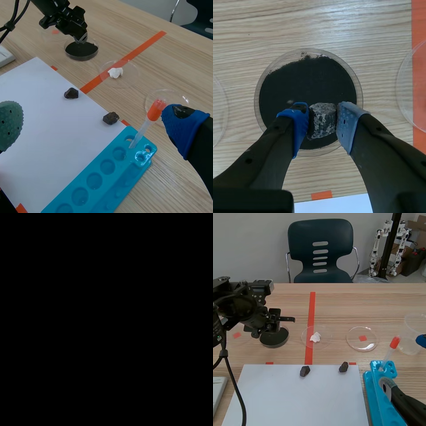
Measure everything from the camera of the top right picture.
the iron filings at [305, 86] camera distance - 6in.
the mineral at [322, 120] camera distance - 5in.
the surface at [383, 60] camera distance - 7in.
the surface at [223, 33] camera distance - 6in.
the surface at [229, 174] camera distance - 3in.
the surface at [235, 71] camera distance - 6in.
